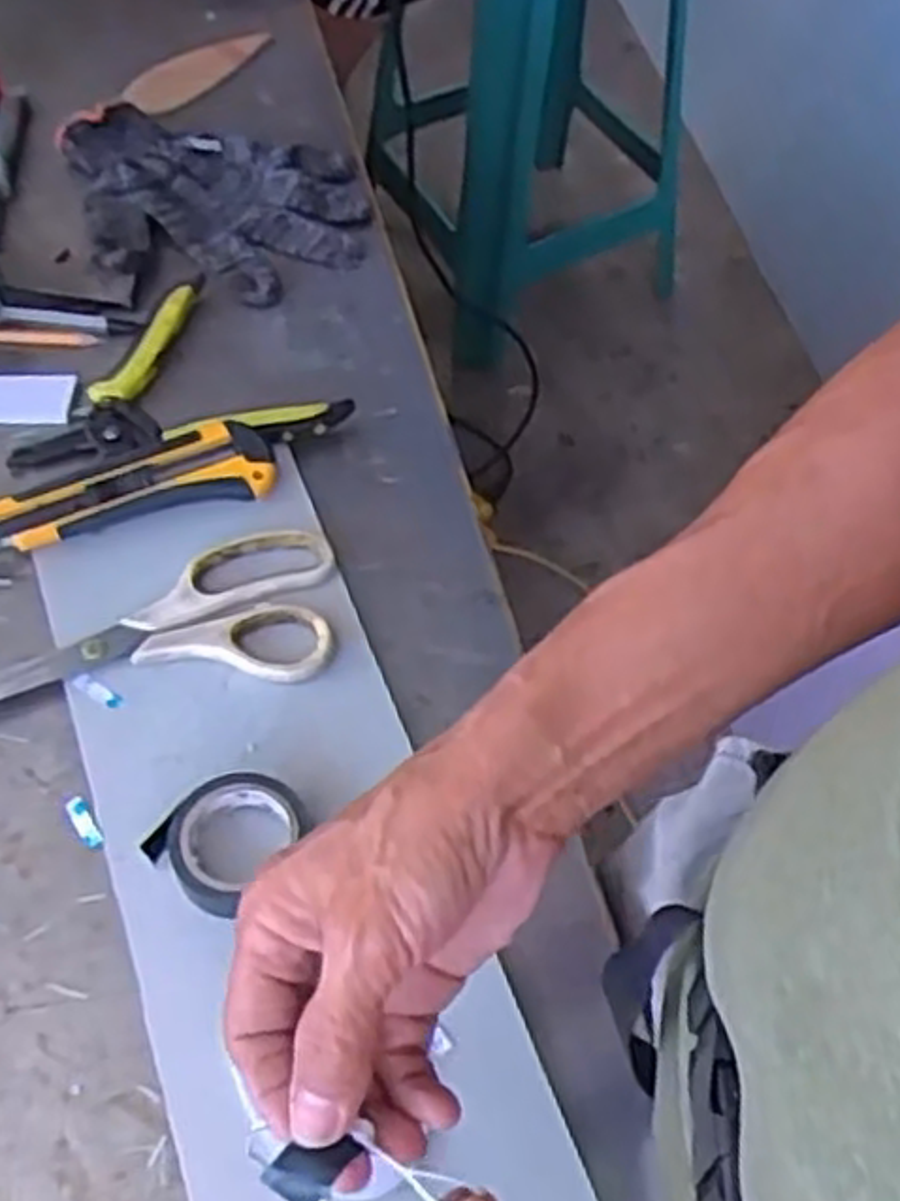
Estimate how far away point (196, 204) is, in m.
0.72
